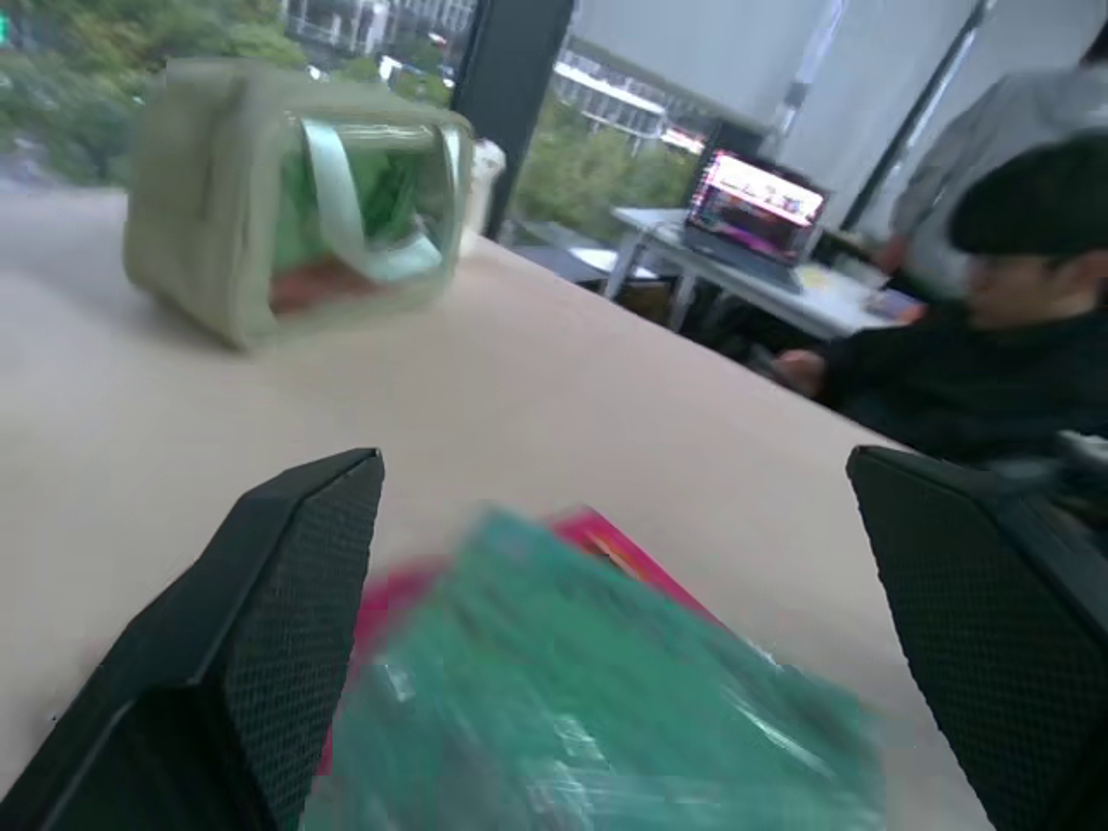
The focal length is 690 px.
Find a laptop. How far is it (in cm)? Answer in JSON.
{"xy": [755, 212], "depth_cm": 141.6}
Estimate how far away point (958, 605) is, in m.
0.076
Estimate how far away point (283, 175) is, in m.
0.364
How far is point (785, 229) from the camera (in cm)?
139.7
